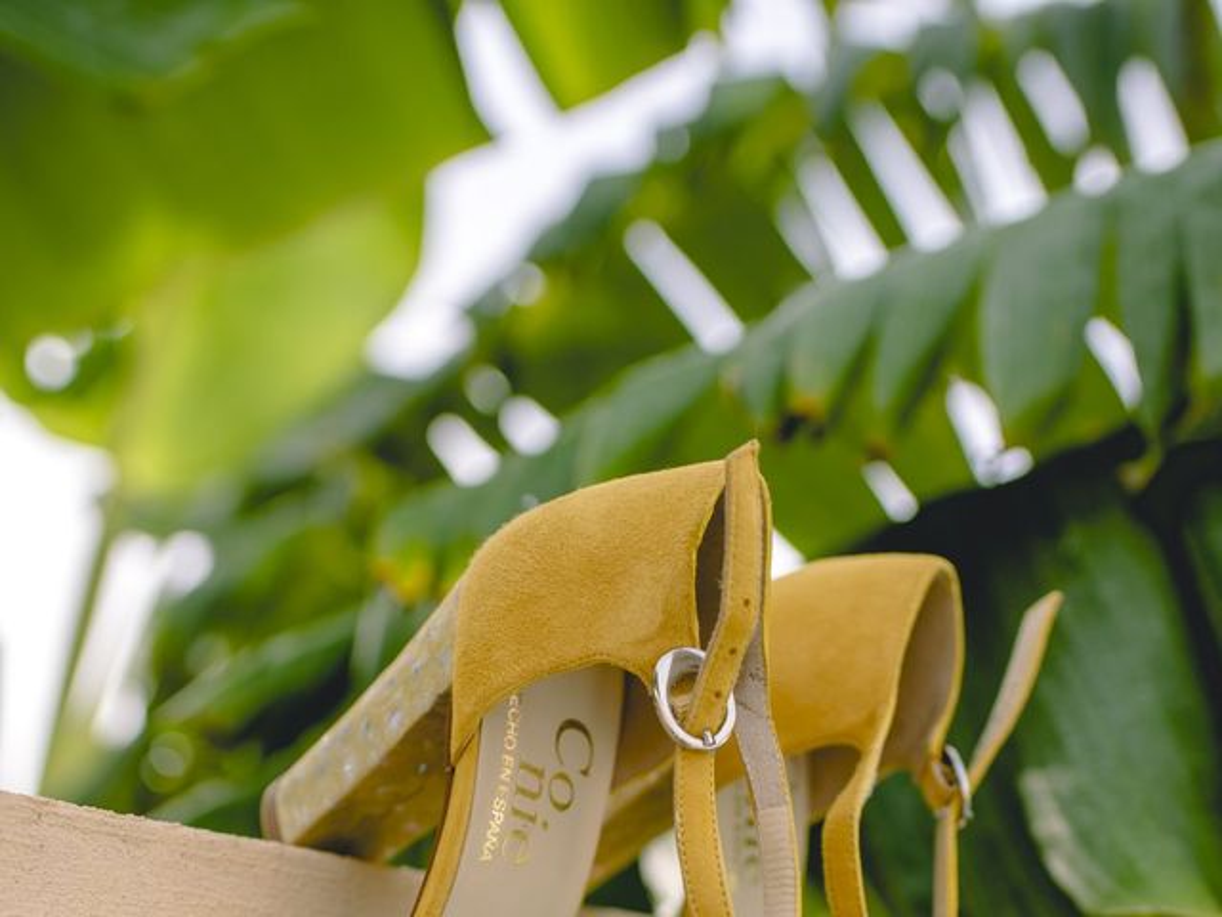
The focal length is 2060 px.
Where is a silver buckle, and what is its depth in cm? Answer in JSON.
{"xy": [665, 711], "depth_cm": 42.0}
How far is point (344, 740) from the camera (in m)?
0.49
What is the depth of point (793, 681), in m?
0.55
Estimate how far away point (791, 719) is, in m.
0.55
